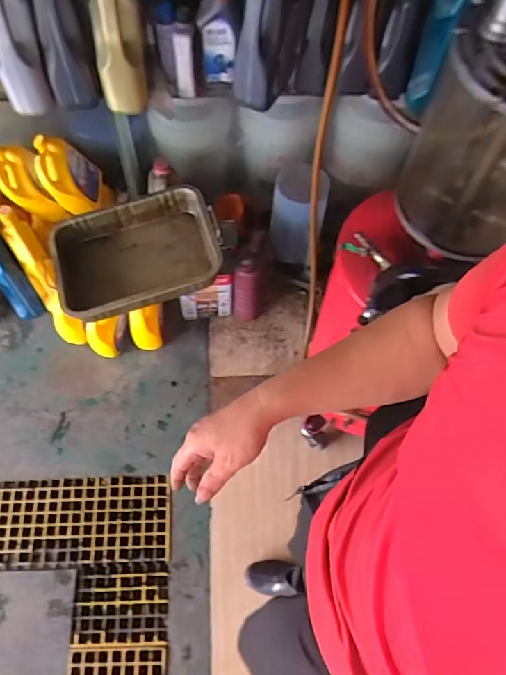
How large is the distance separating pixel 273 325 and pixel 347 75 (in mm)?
818

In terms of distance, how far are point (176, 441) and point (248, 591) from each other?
542mm

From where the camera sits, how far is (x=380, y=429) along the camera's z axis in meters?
0.602

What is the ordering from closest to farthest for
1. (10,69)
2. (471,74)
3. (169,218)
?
(471,74) < (10,69) < (169,218)

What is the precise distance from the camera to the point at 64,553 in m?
1.400

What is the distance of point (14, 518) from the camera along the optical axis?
57.64 inches

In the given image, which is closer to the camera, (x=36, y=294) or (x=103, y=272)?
(x=103, y=272)

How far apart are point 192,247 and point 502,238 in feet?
3.363

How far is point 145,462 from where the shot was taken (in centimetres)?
157.5

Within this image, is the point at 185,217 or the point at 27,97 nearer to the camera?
the point at 27,97

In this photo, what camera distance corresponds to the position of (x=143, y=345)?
5.770 feet

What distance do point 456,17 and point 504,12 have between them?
97.1 cm

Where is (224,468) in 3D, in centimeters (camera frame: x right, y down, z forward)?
(-3.1, 14.1, 48.9)

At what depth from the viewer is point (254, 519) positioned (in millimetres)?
1458

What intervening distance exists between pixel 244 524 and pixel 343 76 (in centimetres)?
139.9

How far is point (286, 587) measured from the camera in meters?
1.317

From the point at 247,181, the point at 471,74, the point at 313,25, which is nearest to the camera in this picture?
the point at 471,74

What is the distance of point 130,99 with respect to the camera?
4.558 feet

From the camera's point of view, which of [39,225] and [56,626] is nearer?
[56,626]

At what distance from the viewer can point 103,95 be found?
1.403 meters

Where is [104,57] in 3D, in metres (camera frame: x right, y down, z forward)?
(-0.359, -0.645, 1.264)

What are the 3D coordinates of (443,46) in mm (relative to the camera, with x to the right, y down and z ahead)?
(509, -762, 1492)

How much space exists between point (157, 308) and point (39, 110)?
627 mm
